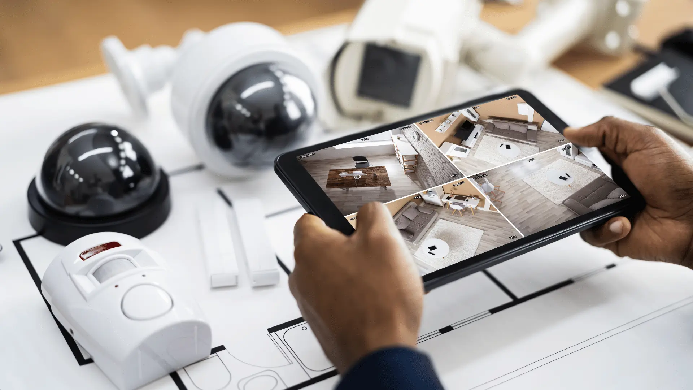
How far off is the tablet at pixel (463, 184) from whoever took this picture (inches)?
25.3 inches
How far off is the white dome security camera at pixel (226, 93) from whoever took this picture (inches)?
28.4 inches
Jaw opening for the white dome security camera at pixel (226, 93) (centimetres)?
11.9 centimetres
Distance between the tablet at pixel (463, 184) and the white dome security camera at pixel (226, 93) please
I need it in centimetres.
20.8 centimetres
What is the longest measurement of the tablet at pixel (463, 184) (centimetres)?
25.8 centimetres
